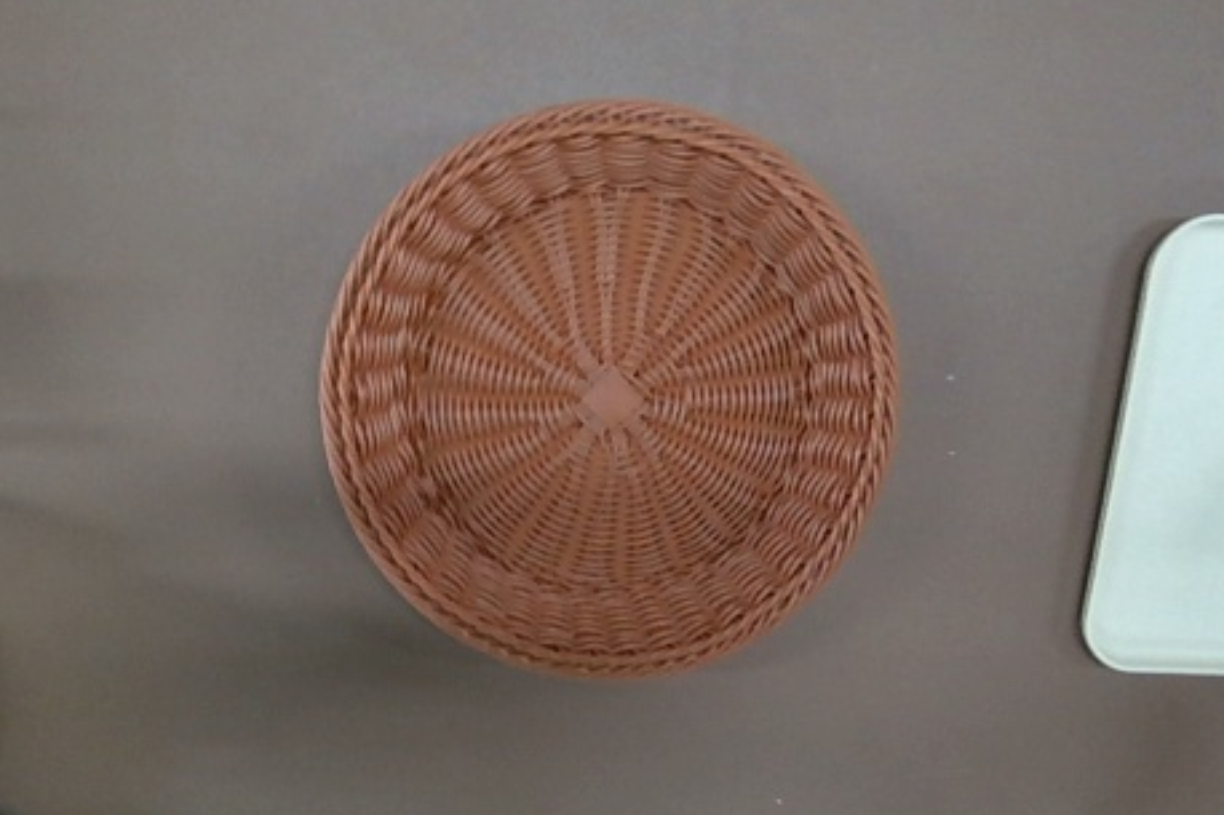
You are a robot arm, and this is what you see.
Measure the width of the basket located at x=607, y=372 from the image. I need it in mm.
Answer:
The true width of the basket located at x=607, y=372 is 290 mm.
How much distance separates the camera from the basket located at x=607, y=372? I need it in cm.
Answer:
The basket located at x=607, y=372 sits 57.2 cm from the camera.
